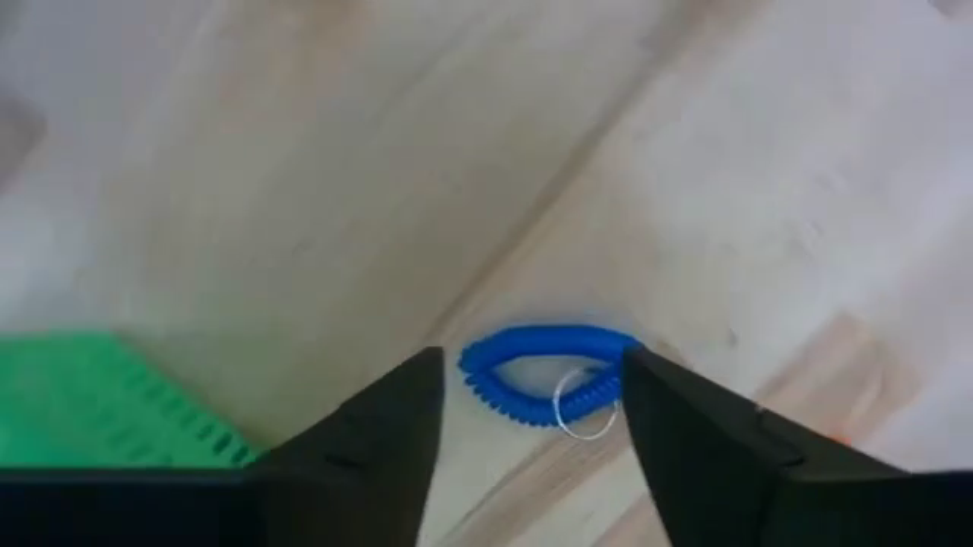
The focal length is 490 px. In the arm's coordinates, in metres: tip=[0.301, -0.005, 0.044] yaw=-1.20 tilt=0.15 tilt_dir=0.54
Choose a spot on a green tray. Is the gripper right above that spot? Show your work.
Green tray: pixel (96, 412)
Where the gripper would land: (526, 303)
Gap right in the picture ≈ -0.121 m
Gap up in the picture ≈ -0.023 m
Picture right, in the arm's axes = (cos(yaw), sin(yaw)) = (cos(-1.20), sin(-1.20)) = (0.362, -0.932)
Picture up, in the arm's axes = (-sin(yaw), cos(yaw)) = (0.932, 0.362)
Move = gap right × picture right + gap up × picture up = -0.121 × (0.362, -0.932) + (-0.023) × (0.932, 0.362) = (-0.065, 0.104) m
New position = tip + move = (0.301, -0.005) + (-0.065, 0.104) = (0.236, 0.099) m
Distance to move = √((-0.065)² + 0.104²) = 0.123 m
Lined up (within 0.02 m)? 0.123 ≥ 0.02, so no
